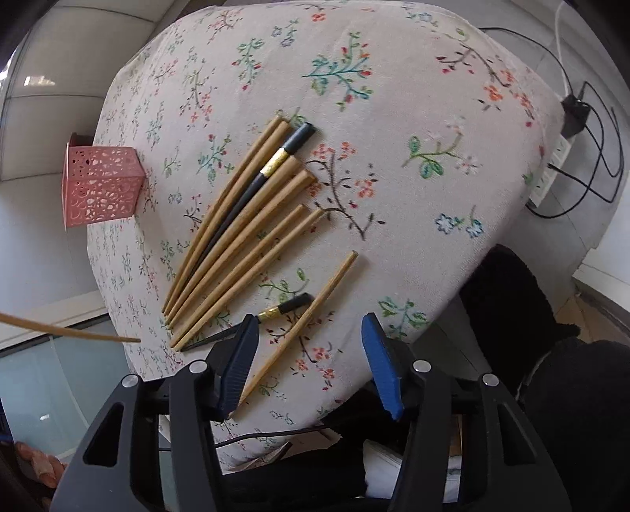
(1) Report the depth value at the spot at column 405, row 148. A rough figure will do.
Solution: 10 centimeters.
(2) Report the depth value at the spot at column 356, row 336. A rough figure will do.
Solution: 13 centimeters.
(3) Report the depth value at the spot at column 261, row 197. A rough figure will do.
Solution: 14 centimeters.
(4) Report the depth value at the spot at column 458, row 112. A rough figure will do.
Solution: 9 centimeters.
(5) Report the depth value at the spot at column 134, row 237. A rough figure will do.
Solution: 26 centimeters.
